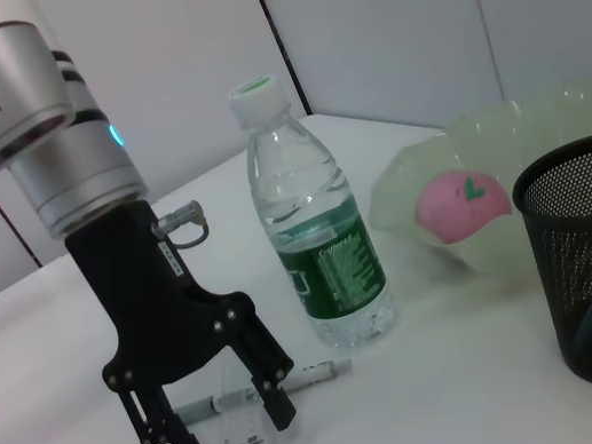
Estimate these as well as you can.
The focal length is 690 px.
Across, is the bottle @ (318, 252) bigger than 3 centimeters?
Yes

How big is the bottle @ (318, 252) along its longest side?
17.9 centimeters

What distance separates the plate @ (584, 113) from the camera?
54.1 centimeters

